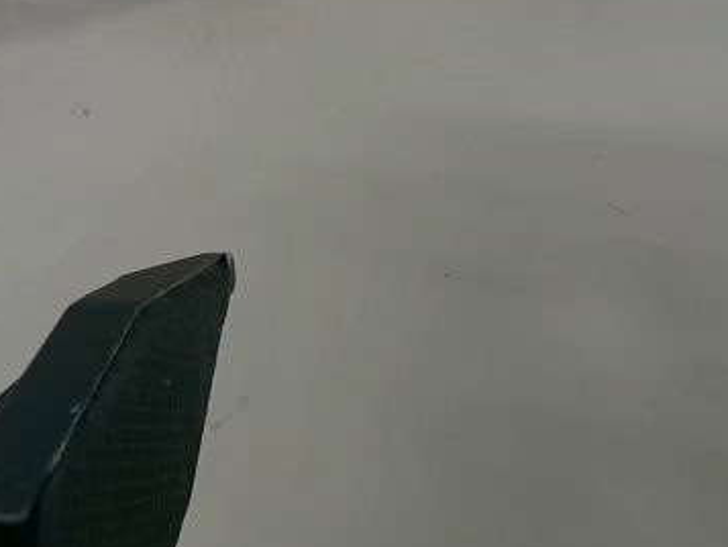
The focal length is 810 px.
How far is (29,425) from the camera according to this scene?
2.56 inches

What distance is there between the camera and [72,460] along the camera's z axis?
6.4 cm

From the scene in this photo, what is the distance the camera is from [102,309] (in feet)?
0.253

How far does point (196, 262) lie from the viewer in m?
0.098

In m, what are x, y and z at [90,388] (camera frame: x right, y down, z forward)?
(-0.022, 0.009, 0.067)

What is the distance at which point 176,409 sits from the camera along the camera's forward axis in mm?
83

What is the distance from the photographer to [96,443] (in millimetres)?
67

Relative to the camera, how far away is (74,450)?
6.4cm

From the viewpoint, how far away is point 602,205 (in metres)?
0.189

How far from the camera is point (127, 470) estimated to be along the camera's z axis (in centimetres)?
7.2
